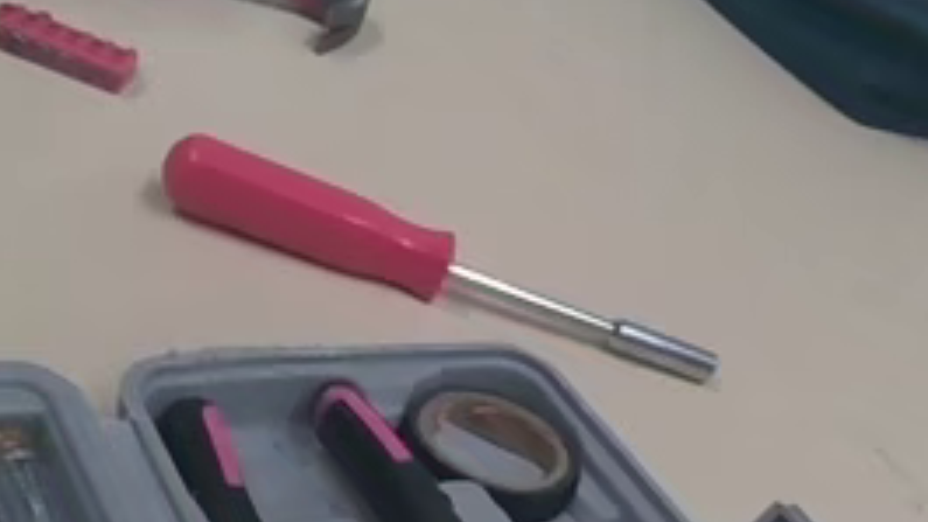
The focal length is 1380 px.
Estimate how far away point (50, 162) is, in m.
0.392
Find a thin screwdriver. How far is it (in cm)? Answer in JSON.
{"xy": [232, 190], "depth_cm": 38.3}
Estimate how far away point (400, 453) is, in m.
0.298
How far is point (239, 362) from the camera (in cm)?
31.3
